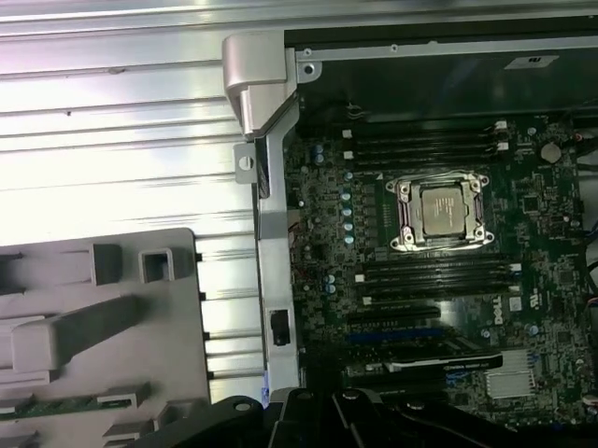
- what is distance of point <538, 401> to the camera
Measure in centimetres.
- Maybe 35.5 cm.
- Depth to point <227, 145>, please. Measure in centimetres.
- About 37.6 cm.
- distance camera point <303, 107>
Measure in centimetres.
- About 30.6 cm from the camera.
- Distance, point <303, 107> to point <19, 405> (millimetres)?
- Somewhere around 375 mm.
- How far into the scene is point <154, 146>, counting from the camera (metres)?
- Depth: 0.375 m.
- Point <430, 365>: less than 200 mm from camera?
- No
